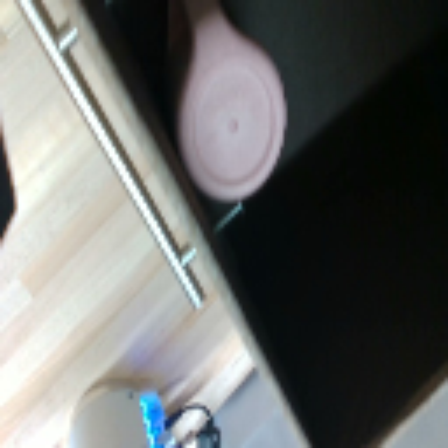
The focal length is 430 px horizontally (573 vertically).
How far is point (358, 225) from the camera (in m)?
0.383
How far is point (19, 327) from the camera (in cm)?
64.4
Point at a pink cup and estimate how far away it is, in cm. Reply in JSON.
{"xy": [232, 110], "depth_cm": 27.3}
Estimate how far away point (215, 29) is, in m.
0.267
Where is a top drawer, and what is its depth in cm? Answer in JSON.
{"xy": [351, 264], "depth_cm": 36.2}
